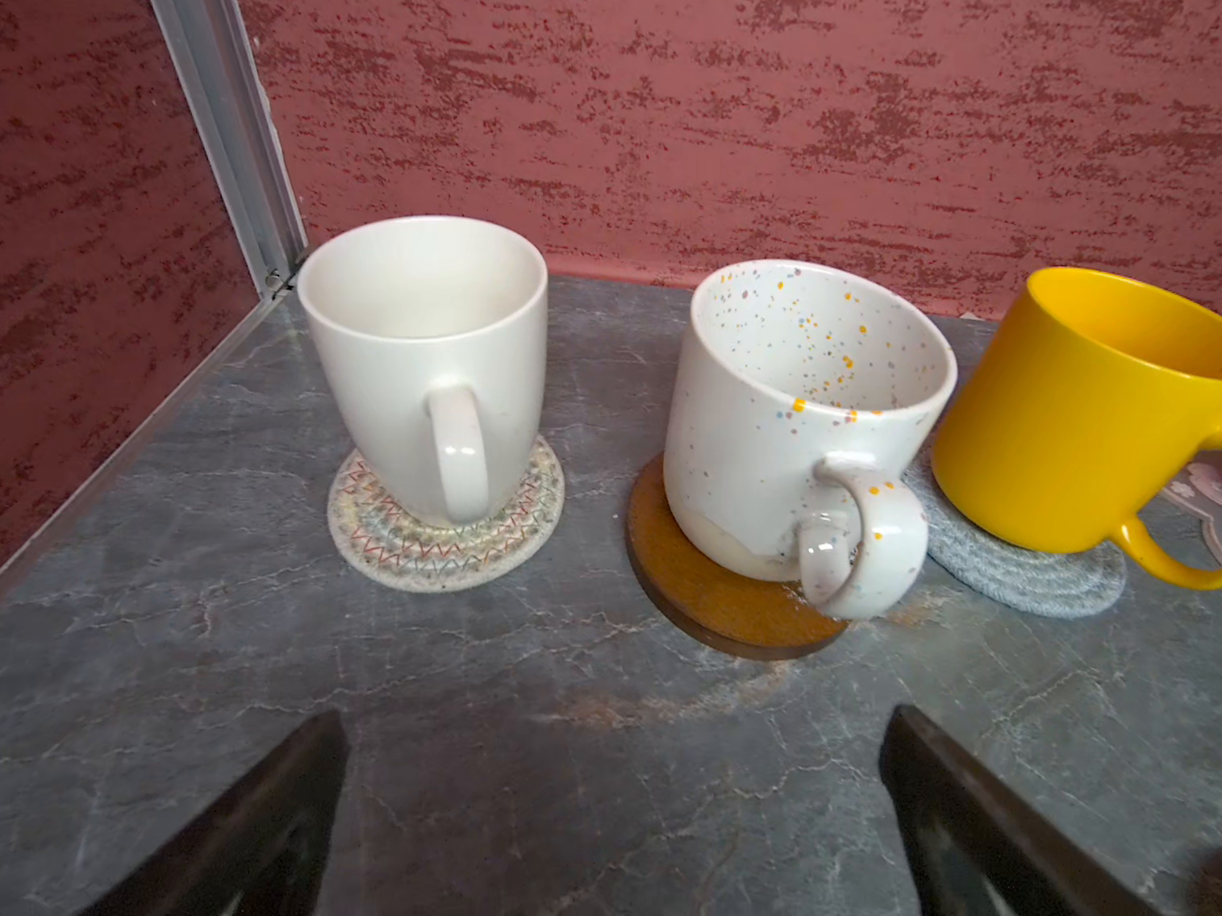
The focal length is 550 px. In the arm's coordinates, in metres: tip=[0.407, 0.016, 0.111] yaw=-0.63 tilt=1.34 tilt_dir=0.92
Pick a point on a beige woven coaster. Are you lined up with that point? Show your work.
Beige woven coaster: pixel (381, 547)
Going straight down, the gripper lands at: (586, 889)
Gap right in the picture ≈ -0.090 m
Gap up in the picture ≈ 0.105 m
Picture right, in the arm's axes = (cos(yaw), sin(yaw)) = (cos(-0.63), sin(-0.63)) = (0.808, -0.589)
Picture up, in the arm's axes = (-sin(yaw), cos(yaw)) = (0.589, 0.808)
Move = gap right · picture right + gap up · picture up = -0.090 · (0.808, -0.589) + 0.105 · (0.589, 0.808) = (-0.011, 0.138) m
New position = tip + move = (0.407, 0.016) + (-0.011, 0.138) = (0.396, 0.154) m
Distance to move = √((-0.011)² + 0.138²) = 0.138 m
Lined up (within 0.02 m)? 0.138 ≥ 0.02, so no
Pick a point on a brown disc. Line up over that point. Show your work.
Brown disc: pixel (706, 593)
Going straight down, the gripper lands at: (586, 889)
Gap right in the picture ≈ 0.045 m
Gap up in the picture ≈ 0.087 m
Picture right, in the arm's axes = (cos(yaw), sin(yaw)) = (cos(-0.63), sin(-0.63)) = (0.808, -0.589)
Picture up, in the arm's axes = (-sin(yaw), cos(yaw)) = (0.589, 0.808)
Move = gap right · picture right + gap up · picture up = 0.045 · (0.808, -0.589) + 0.087 · (0.589, 0.808) = (0.088, 0.044) m
New position = tip + move = (0.407, 0.016) + (0.088, 0.044) = (0.495, 0.060) m
Distance to move = √(0.088² + 0.044²) = 0.098 m
Lined up to begin with (within 0.02 m)? 0.098 ≥ 0.02, so no
